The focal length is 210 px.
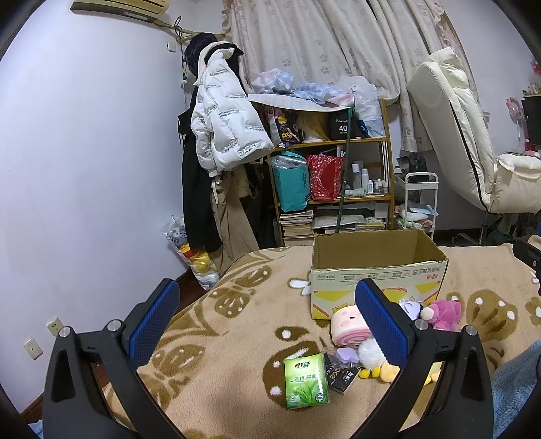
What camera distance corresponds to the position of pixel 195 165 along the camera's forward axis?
1041 mm

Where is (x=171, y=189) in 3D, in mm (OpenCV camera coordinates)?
(-591, -191, 1187)

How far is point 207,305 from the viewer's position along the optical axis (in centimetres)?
44.4

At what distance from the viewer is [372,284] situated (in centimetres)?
9.3

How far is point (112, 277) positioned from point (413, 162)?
160.0 cm

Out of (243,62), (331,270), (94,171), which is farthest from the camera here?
(243,62)

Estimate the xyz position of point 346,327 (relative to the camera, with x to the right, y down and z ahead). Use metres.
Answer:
(0.118, 0.161, 0.268)

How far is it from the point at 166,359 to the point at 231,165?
0.795 m

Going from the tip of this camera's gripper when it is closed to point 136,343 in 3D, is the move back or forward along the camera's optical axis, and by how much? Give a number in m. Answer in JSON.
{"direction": "back", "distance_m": 0.074}

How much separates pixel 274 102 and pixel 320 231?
77.8cm

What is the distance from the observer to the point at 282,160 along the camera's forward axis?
3.568 ft

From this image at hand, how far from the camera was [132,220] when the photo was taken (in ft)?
3.102

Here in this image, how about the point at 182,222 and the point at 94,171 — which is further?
the point at 182,222

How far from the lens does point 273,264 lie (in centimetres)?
57.3

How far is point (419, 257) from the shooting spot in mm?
364

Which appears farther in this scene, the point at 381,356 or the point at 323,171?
the point at 323,171

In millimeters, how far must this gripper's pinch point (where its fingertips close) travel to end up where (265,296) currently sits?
333

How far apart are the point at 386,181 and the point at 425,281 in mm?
977

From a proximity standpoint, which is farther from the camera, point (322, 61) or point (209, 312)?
point (322, 61)

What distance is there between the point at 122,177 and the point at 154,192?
0.222 metres

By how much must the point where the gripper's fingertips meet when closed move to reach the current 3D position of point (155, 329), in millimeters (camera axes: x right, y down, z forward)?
(-49, 13, -58)

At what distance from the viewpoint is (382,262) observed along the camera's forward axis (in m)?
0.413

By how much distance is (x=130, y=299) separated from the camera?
2.955 ft

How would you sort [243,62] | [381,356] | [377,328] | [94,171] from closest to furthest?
1. [377,328]
2. [381,356]
3. [94,171]
4. [243,62]

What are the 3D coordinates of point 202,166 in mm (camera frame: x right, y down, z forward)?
(-338, -279, 1022)

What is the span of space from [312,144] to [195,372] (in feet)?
3.594

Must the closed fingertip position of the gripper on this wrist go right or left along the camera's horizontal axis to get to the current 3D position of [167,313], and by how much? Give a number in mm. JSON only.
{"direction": "left", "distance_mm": 48}
